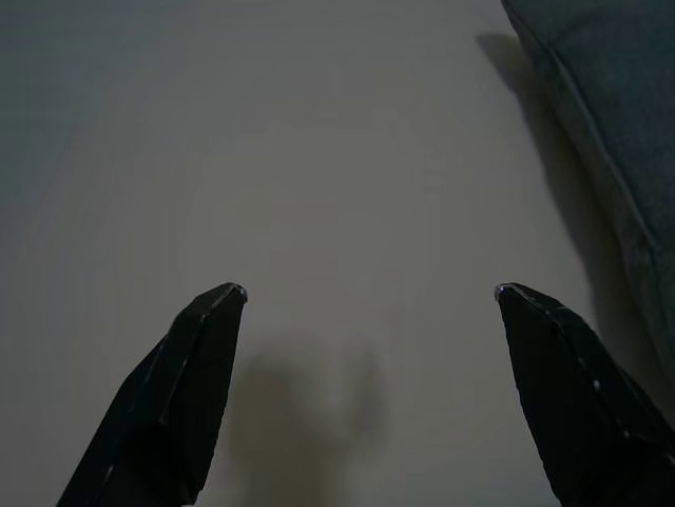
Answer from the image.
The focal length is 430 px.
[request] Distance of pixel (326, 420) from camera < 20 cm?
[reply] No.
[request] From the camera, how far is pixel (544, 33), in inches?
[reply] 14.6 in.
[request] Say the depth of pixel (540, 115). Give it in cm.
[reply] 40.0 cm.
